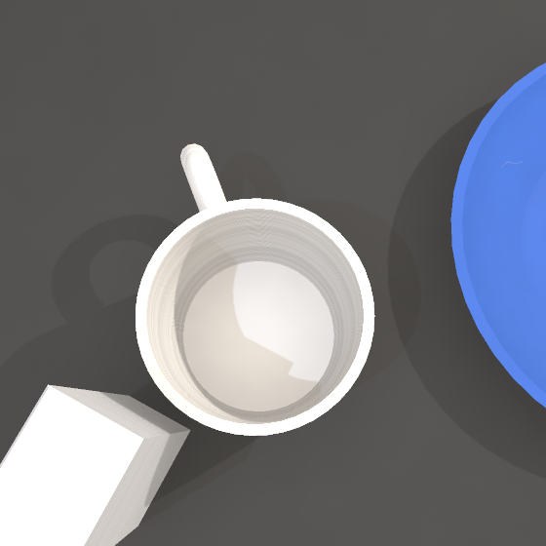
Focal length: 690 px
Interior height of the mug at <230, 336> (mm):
61
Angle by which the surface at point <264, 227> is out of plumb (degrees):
2
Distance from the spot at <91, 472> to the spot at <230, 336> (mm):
114
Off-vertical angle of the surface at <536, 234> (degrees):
90
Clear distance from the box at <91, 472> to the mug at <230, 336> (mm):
8
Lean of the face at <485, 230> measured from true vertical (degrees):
58
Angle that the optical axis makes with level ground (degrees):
78
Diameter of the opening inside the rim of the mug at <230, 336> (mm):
70
